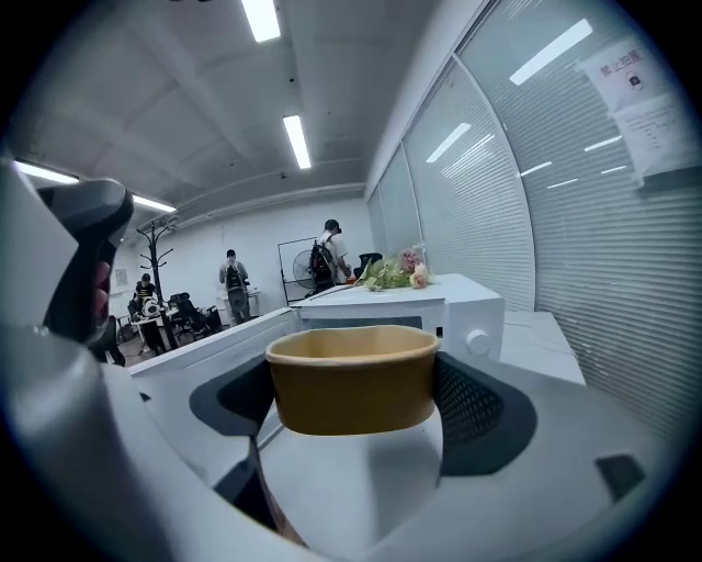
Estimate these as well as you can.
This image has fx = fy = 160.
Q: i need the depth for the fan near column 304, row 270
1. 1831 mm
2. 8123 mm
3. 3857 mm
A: 3
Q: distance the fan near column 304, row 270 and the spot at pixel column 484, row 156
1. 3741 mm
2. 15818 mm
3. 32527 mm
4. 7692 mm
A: 1
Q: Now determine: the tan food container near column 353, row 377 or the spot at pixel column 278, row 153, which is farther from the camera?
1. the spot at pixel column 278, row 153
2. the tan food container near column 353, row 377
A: 1
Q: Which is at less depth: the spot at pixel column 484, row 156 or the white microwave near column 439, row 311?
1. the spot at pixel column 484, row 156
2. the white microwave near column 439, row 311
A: 2
